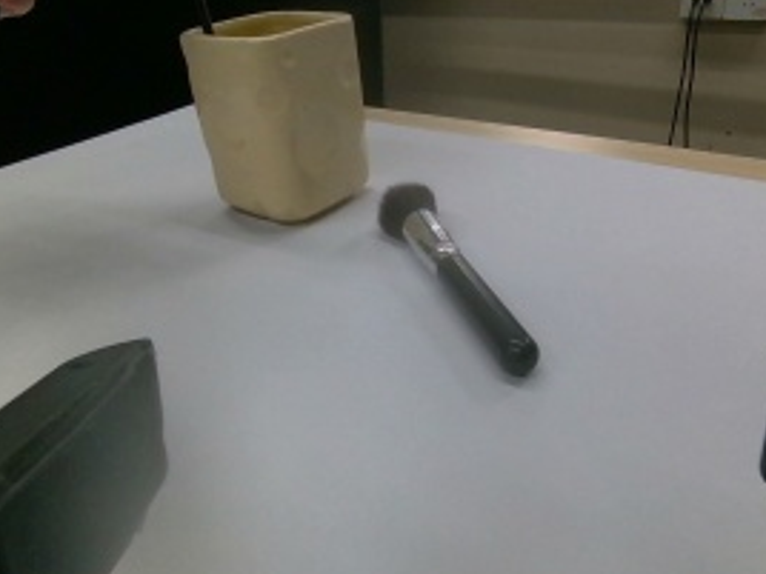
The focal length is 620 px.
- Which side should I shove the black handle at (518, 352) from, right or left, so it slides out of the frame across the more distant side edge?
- right
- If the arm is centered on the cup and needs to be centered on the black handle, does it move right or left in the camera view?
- right
